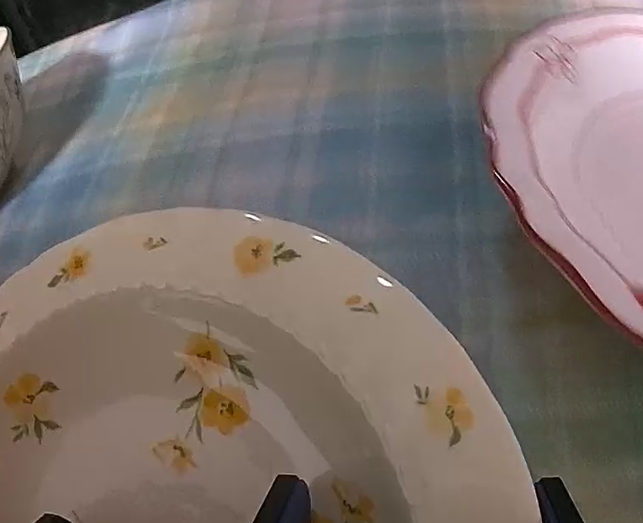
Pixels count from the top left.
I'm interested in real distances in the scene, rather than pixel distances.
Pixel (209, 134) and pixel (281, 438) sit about 0.146 m from each other.
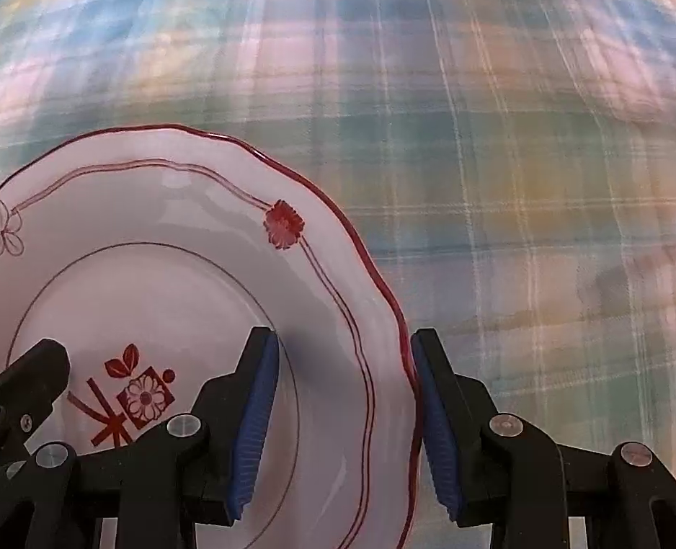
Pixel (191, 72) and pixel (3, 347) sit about 0.160 m from each other.
